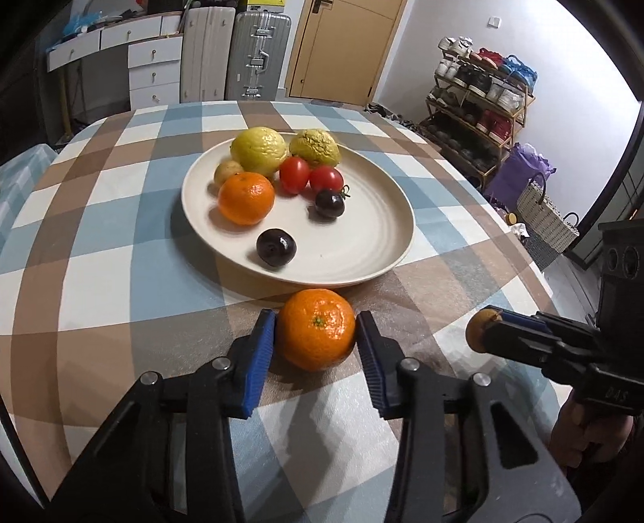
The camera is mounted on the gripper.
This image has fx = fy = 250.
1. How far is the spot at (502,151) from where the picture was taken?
Approximately 110.9 centimetres
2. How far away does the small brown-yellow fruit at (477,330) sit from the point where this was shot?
Approximately 11.7 centimetres
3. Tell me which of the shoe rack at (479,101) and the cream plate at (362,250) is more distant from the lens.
The shoe rack
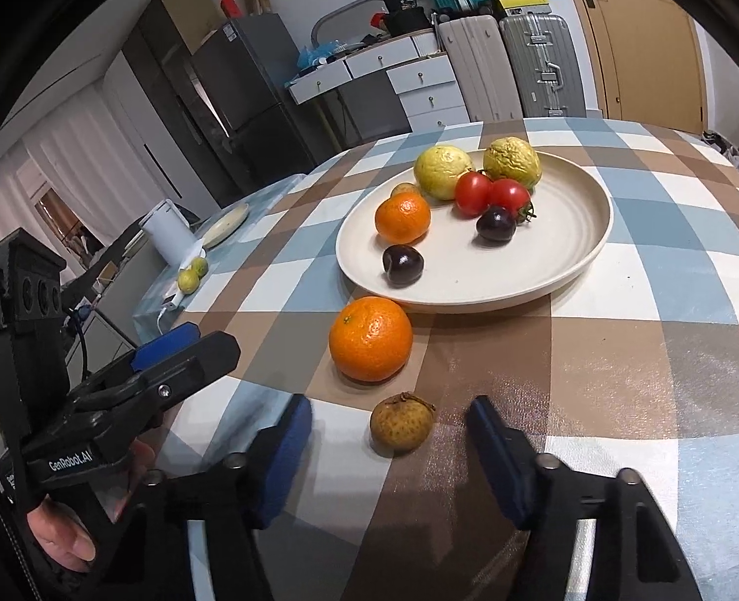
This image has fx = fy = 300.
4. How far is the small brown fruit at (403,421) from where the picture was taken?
Approximately 10.9 centimetres
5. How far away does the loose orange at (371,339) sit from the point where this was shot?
Approximately 13.4 centimetres
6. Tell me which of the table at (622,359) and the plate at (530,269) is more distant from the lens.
The plate
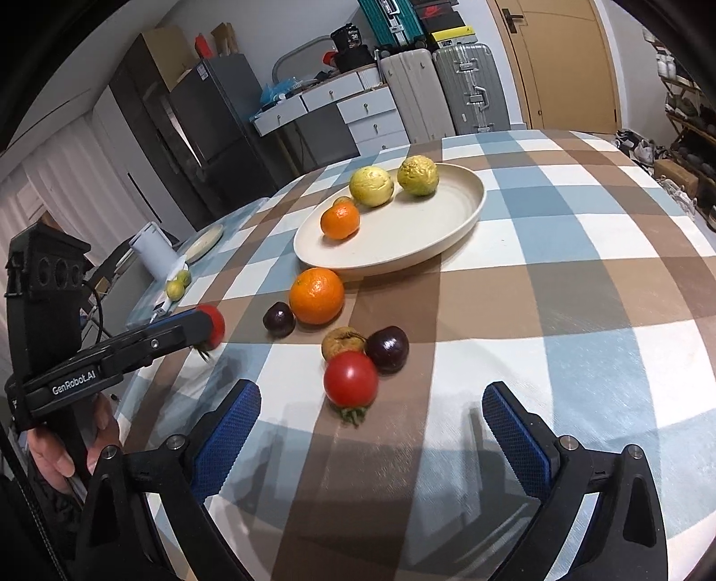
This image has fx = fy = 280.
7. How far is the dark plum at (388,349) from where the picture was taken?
Approximately 14.8 centimetres
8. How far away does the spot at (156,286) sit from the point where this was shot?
Approximately 86.3 centimetres
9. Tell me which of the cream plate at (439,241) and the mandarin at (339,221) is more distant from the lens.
The mandarin
